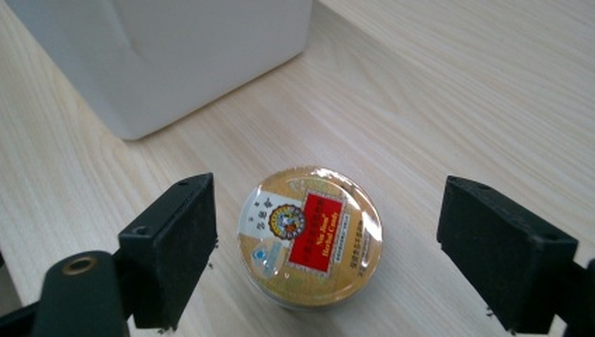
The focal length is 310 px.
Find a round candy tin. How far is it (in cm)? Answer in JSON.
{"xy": [310, 230], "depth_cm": 14.5}
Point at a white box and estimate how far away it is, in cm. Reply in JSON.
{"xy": [152, 56], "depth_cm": 15.3}
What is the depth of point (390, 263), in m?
0.165
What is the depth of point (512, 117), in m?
0.230
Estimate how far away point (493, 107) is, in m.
0.234
